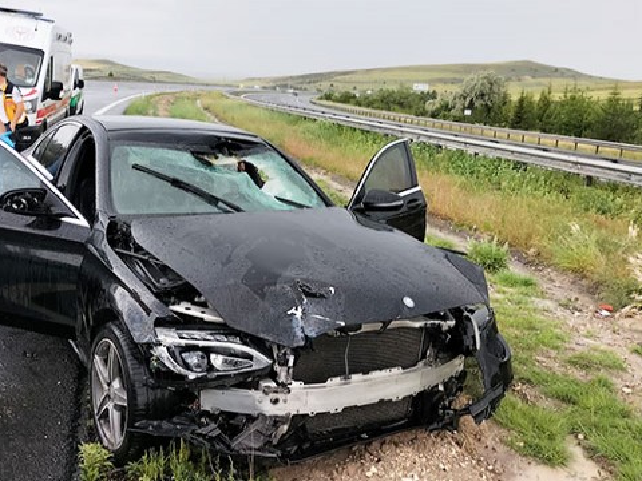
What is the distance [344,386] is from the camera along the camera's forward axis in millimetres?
2738

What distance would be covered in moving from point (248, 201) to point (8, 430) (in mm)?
1804

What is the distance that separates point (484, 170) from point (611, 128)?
43.8m

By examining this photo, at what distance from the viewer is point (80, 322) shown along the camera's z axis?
337cm

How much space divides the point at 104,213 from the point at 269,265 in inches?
44.2

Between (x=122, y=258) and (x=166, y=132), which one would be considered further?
(x=166, y=132)

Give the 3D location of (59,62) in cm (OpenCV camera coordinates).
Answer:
(-563, -385, 1386)

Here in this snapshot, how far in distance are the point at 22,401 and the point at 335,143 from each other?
679 inches

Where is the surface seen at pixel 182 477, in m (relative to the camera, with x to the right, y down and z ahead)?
(-0.59, 1.01, 2.78)

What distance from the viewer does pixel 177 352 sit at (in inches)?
105

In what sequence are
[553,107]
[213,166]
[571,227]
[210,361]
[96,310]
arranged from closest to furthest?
[210,361] → [96,310] → [213,166] → [571,227] → [553,107]

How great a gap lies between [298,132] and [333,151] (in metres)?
5.73

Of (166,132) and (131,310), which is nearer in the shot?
(131,310)

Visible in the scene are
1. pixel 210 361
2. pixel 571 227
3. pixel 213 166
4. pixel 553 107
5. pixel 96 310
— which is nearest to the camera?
pixel 210 361

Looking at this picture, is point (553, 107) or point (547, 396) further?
point (553, 107)

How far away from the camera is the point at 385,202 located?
171 inches

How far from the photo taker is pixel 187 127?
14.6ft

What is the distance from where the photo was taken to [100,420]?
3172 millimetres

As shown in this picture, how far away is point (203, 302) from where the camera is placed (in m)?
2.85

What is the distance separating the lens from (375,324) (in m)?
2.80

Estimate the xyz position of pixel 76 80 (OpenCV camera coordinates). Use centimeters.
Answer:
(-669, -438, 1766)

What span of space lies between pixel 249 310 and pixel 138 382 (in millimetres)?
581

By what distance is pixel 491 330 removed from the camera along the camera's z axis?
3468 mm
